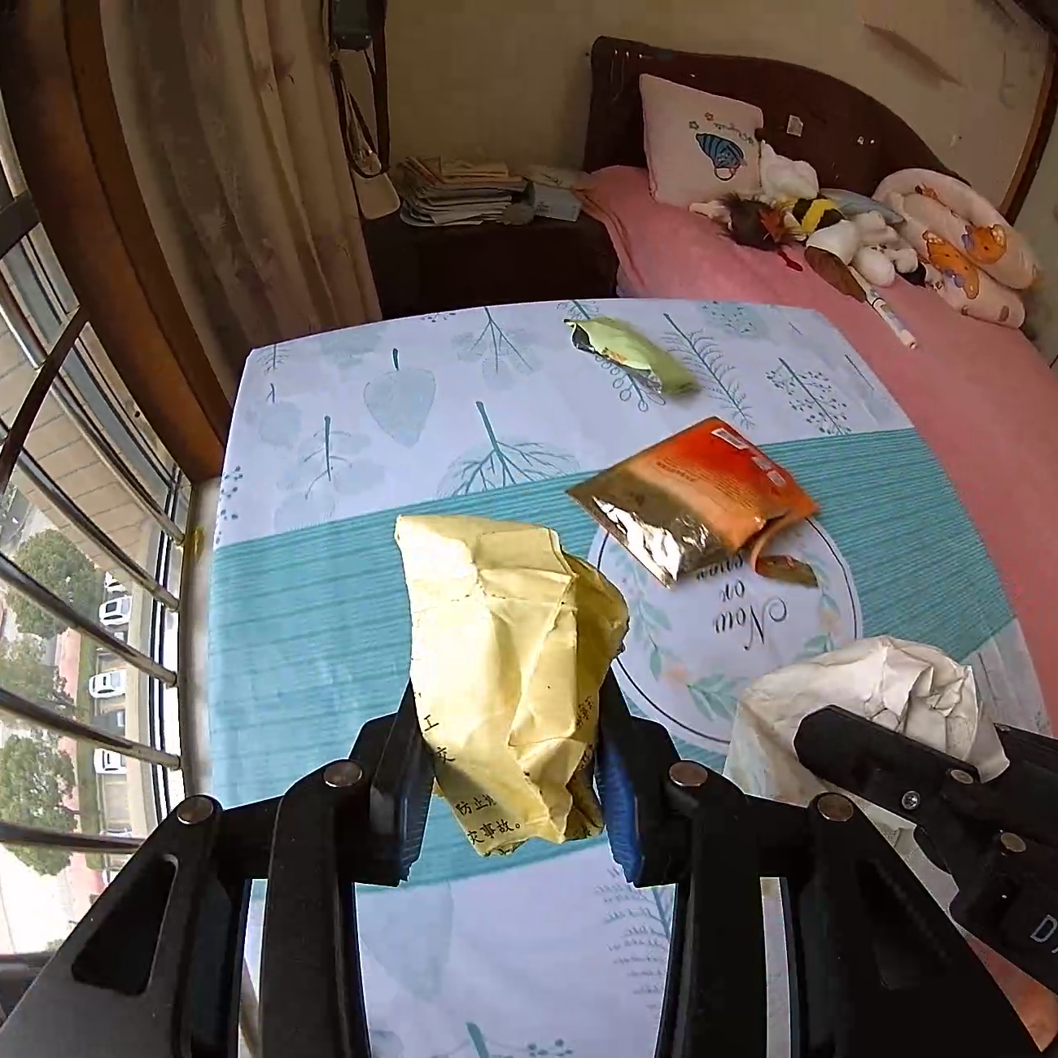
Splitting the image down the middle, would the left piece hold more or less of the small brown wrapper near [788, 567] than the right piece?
Less.

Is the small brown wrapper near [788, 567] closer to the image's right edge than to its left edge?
Yes.

